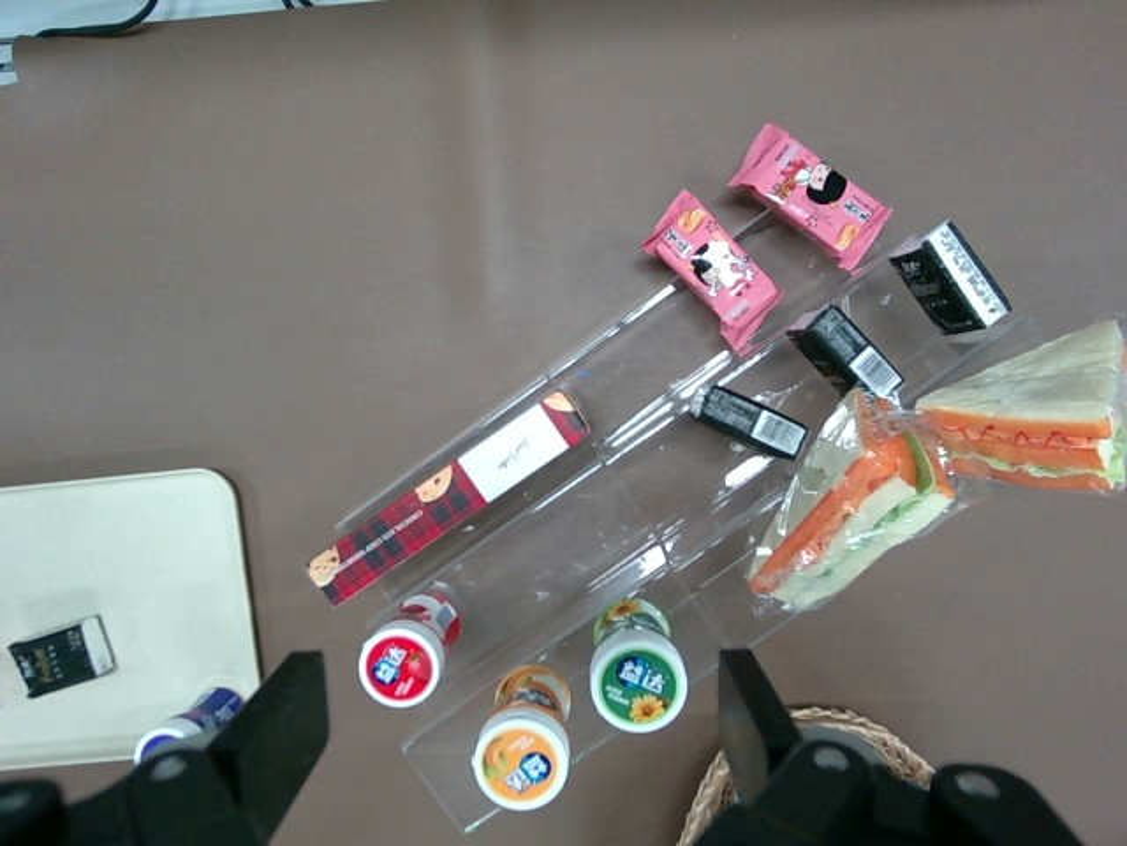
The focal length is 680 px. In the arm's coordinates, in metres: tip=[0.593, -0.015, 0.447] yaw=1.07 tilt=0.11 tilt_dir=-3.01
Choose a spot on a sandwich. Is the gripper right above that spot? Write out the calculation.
Sandwich: at (870, 485)
Where the gripper would land: (596, 462)
Error right in the image ≈ 0.155 m
Error up in the image ≈ 0.008 m (measured parallel to the ground, though from here the point appears below the landing spot)
Image right, in the arm's axes = (cos(yaw), sin(yaw)) = (cos(1.07), sin(1.07)) = (0.480, 0.877)
Image up, in the arm's axes = (-sin(yaw), cos(yaw)) = (-0.877, 0.480)
Move = error right × image right + error up × image up = 0.155 × (0.480, 0.877) + 0.008 × (-0.877, 0.480) = (0.067, 0.140) m
Target = tip + move = (0.593, -0.015) + (0.067, 0.140) = (0.660, 0.125) m
Length of the move = √(0.067² + 0.140²) = 0.155 m
Lined up (within 0.02 m)? 0.155 ≥ 0.02, so no
